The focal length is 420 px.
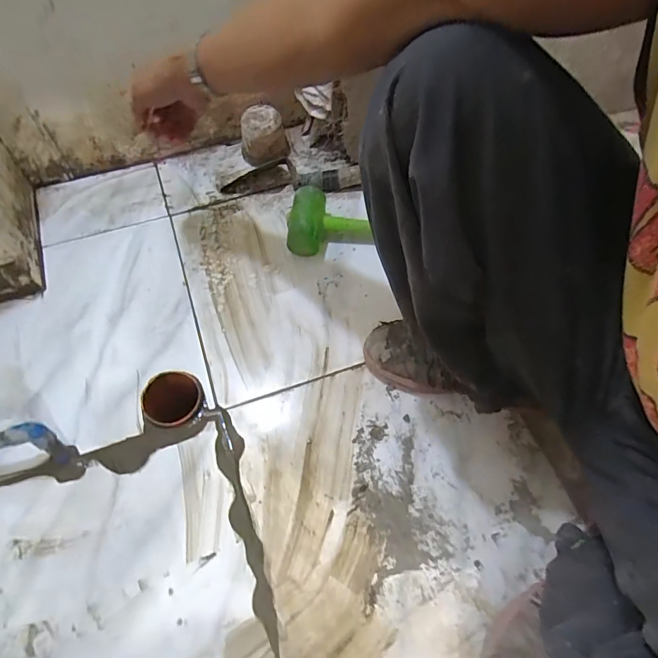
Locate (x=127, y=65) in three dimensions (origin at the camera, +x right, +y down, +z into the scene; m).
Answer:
(-0.371, -0.483, 0.771)

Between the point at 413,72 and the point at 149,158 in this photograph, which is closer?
the point at 413,72

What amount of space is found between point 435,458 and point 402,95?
449 millimetres

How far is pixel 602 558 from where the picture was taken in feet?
1.306

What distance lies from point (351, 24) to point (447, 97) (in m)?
0.124

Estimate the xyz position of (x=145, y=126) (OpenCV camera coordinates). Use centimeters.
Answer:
(-26.0, -28.5, 59.3)

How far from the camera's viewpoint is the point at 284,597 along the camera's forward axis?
1.613 feet

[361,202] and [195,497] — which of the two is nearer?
[195,497]

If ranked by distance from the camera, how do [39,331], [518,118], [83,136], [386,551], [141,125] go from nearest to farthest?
[518,118] < [386,551] < [141,125] < [39,331] < [83,136]

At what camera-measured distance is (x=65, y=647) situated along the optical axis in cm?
46.7

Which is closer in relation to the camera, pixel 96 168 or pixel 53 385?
pixel 53 385

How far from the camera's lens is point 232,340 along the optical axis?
654 mm

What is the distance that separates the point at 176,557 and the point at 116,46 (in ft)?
2.613

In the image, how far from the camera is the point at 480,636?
0.474 meters

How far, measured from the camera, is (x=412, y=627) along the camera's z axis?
1.574 feet

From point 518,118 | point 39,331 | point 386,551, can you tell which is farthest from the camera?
point 39,331

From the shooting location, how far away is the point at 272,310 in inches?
26.77

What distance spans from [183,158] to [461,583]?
82.4cm

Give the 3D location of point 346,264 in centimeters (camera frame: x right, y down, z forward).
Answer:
(3.0, -10.9, 72.4)

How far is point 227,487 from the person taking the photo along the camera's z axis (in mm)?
552

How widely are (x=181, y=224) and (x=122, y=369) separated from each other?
0.286 meters

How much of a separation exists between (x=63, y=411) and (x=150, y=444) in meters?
0.139

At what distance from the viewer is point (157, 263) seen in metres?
0.718
